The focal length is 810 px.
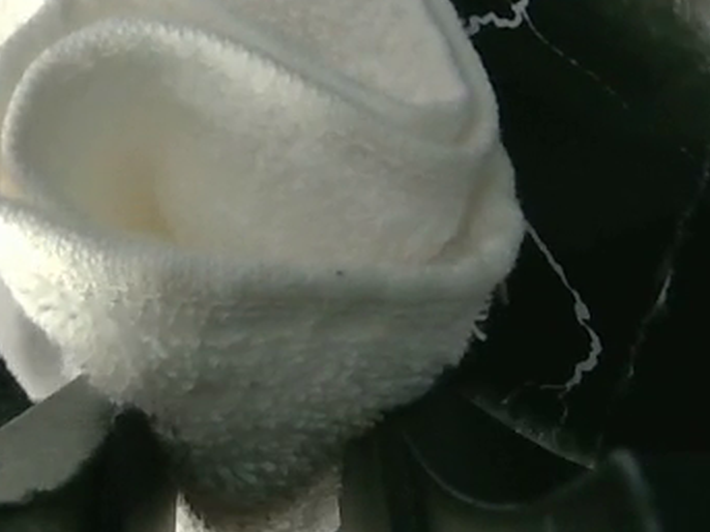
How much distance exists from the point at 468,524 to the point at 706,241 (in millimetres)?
62

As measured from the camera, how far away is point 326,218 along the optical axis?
0.10m

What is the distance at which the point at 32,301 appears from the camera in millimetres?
95

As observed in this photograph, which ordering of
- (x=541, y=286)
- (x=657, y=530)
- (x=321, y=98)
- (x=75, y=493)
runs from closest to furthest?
(x=657, y=530)
(x=75, y=493)
(x=321, y=98)
(x=541, y=286)

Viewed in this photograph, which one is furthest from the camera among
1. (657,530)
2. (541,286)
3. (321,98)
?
(541,286)

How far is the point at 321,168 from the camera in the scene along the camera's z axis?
0.10 metres

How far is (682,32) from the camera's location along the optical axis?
8.7cm

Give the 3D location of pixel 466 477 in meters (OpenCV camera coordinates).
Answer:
(0.009, 0.018, 0.073)

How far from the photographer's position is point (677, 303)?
101 millimetres

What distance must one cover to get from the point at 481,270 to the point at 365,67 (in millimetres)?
30

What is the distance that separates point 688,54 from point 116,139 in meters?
0.07

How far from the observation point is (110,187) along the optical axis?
0.326 feet

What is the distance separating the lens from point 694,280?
0.10 meters

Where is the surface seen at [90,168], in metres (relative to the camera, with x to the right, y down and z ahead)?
(-0.033, -0.012, 0.099)

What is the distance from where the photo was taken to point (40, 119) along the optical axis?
0.10 meters

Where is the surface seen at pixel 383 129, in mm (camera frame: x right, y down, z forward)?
(3, -16, 93)

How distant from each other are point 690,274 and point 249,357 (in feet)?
0.17

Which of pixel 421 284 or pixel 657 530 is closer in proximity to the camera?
pixel 657 530

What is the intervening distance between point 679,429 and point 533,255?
0.03 m

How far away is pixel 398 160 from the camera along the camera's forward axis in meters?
0.09

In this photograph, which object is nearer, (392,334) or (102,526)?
(102,526)

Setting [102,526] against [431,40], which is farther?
[431,40]

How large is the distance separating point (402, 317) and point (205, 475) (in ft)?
0.11
